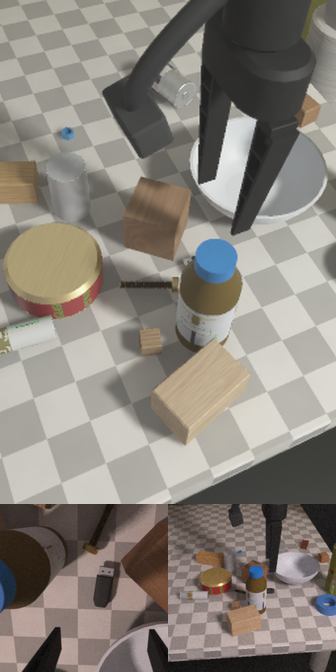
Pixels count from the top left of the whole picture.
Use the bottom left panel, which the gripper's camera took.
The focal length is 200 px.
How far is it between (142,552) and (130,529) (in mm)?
43

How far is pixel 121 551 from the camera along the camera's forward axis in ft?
0.63

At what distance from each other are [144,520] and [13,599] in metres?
0.14

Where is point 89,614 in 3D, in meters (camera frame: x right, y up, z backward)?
(0.007, -0.027, -0.217)

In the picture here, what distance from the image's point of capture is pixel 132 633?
170mm

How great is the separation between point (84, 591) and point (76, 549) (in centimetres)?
4.3

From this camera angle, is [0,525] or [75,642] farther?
[75,642]

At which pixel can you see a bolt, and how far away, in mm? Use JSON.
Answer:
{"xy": [94, 539], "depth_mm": 181}

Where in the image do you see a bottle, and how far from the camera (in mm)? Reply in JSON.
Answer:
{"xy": [11, 570], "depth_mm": 103}

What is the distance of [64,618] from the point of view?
221 millimetres

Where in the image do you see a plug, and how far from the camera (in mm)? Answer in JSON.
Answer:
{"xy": [103, 586], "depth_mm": 195}

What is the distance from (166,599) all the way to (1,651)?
19.0cm

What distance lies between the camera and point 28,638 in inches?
9.16

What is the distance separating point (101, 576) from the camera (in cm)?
19.2

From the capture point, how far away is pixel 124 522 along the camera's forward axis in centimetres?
18.4

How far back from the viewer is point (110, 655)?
205 millimetres

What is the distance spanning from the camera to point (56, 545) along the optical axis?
158 millimetres

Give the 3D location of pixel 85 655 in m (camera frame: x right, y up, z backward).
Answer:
(0.002, -0.076, -0.234)
